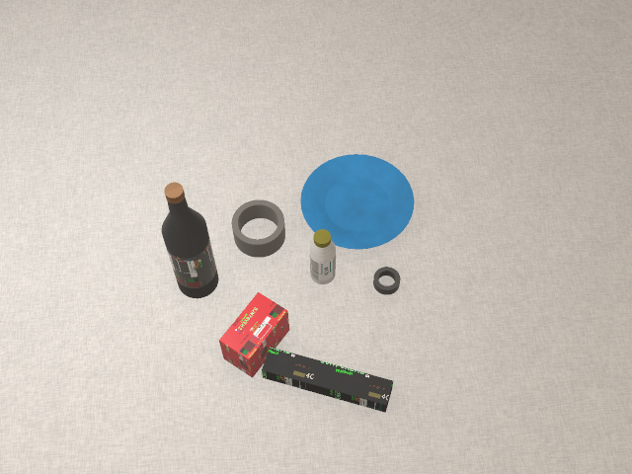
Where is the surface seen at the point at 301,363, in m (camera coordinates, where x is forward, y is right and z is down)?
(1.532, -0.025, 0.218)

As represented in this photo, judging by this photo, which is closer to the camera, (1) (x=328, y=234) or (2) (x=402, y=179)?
(1) (x=328, y=234)

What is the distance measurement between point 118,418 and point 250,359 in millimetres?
253

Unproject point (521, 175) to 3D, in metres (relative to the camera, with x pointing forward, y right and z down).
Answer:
(1.770, 0.409, -0.123)

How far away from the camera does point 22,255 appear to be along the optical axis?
169.2 centimetres

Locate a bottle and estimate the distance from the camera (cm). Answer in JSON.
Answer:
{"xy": [189, 246], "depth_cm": 148.0}

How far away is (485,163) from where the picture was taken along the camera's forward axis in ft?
5.859

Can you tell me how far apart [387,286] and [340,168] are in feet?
0.926

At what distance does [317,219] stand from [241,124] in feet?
0.942

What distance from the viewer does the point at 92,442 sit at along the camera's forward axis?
1.503 metres

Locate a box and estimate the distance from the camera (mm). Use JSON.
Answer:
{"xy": [255, 334], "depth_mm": 1513}

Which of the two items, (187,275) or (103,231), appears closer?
(187,275)

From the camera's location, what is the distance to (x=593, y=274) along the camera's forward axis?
1.654m

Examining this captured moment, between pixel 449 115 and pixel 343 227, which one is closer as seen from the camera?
pixel 343 227

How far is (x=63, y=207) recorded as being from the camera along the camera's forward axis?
5.728 feet

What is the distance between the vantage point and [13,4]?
2031 mm

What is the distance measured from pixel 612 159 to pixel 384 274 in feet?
1.756

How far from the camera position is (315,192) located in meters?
1.743

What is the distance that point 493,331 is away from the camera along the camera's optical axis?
5.241ft
